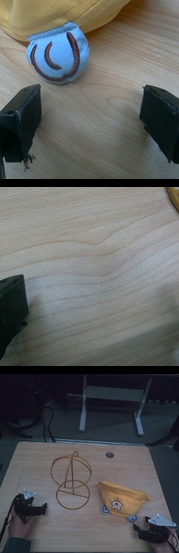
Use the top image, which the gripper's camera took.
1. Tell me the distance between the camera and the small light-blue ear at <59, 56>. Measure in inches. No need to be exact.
Approx. 4 inches
